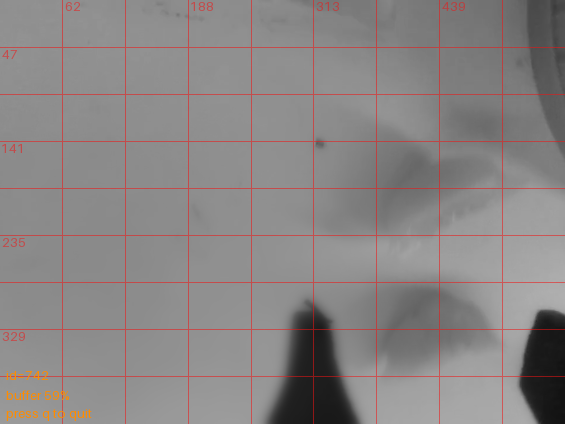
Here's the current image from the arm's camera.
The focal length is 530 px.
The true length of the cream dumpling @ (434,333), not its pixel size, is 5.0 centimetres.
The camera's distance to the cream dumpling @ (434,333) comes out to 24.5 centimetres.
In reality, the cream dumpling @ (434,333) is 3.2 centimetres wide.
